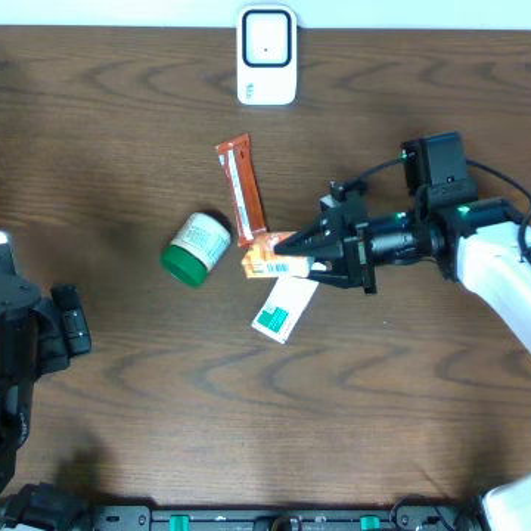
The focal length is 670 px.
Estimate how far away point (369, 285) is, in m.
0.73
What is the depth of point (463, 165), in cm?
67.6
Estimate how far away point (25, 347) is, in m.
0.46
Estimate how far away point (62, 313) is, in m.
0.59
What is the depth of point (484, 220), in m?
0.61
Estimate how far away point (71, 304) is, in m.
0.59
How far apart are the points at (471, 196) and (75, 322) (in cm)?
40.6
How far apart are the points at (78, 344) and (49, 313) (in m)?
0.05
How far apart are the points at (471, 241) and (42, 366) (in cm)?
39.1
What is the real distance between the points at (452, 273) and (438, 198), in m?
0.09
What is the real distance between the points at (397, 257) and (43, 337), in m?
0.37
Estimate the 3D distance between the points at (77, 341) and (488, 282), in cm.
36.5
